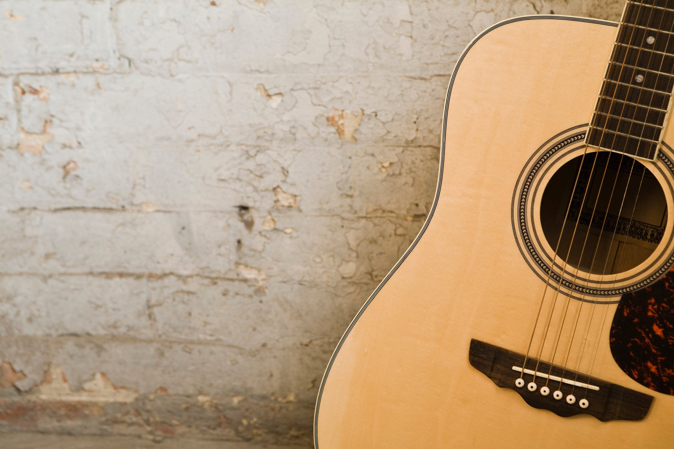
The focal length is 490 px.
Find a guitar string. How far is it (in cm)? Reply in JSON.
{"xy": [552, 266], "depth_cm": 38.1}
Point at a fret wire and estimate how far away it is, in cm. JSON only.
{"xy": [625, 134], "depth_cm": 36.6}
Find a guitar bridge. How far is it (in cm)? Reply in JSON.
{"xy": [561, 384], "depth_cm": 37.2}
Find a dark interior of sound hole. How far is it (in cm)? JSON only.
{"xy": [611, 216], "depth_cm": 42.8}
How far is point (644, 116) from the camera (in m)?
0.36
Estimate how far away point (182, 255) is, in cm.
55.7
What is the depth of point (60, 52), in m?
0.52
